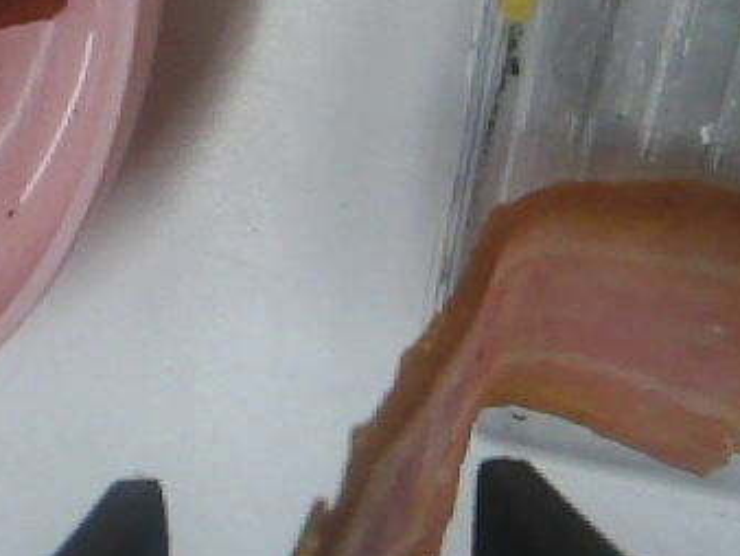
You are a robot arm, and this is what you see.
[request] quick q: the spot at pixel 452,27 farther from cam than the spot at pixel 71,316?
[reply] No
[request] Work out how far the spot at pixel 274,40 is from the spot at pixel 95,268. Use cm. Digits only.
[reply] 6
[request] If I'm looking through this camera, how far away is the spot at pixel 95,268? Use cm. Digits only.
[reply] 20
